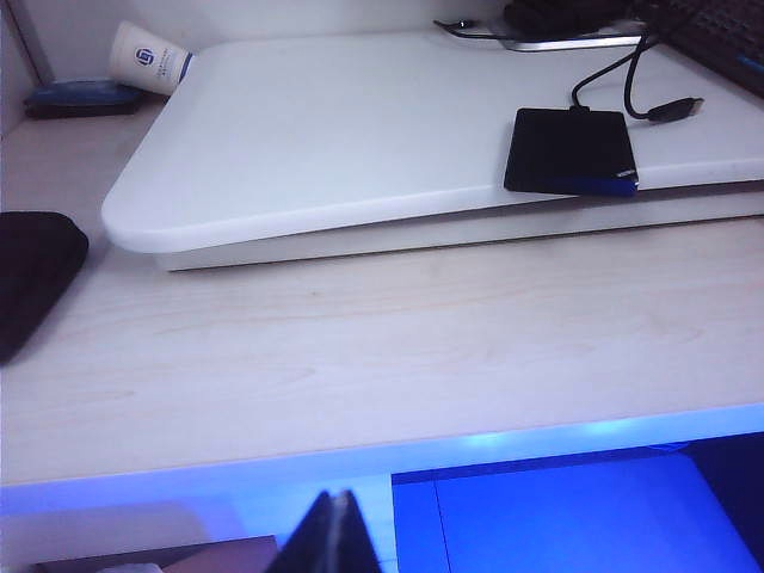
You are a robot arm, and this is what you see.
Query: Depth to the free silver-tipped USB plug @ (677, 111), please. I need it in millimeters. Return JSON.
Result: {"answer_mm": 420}
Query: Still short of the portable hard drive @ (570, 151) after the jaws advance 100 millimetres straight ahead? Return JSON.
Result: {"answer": true}
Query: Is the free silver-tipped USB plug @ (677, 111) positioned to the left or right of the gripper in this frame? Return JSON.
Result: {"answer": "right"}
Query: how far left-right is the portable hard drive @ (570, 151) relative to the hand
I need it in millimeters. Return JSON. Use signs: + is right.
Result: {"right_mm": 123}
